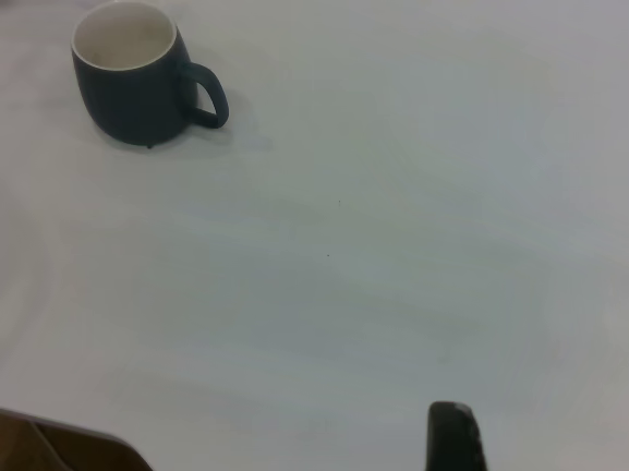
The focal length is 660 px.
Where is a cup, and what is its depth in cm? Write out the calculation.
Location: (136, 73)
Edges: (79, 88), (188, 58)
Size in the image = sqrt((188 - 79)^2 + (88 - 58)^2) = 113 px
True size: about 9.0 cm
Distance = focal length * true size / size in the image = 660 * 9.0 / 113 = 52.6 cm
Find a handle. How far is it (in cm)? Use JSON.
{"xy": [202, 75], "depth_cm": 52.8}
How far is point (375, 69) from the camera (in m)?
0.632
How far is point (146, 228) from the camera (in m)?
0.540
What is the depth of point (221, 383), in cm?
47.8
